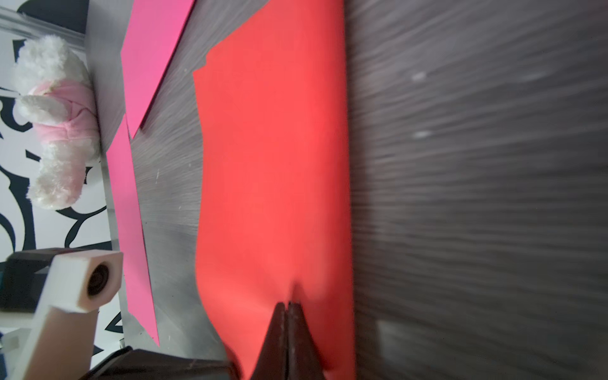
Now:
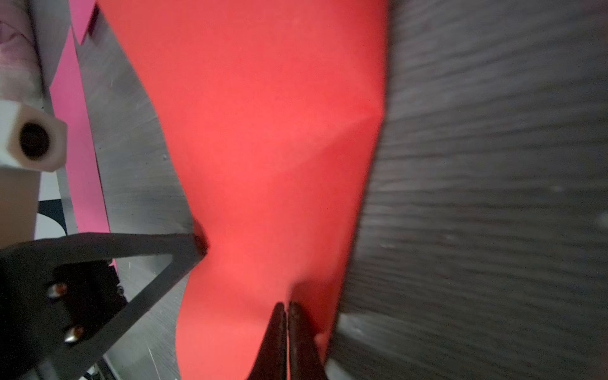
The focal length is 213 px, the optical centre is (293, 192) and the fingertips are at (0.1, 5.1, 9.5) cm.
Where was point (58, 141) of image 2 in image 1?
[115, 272]
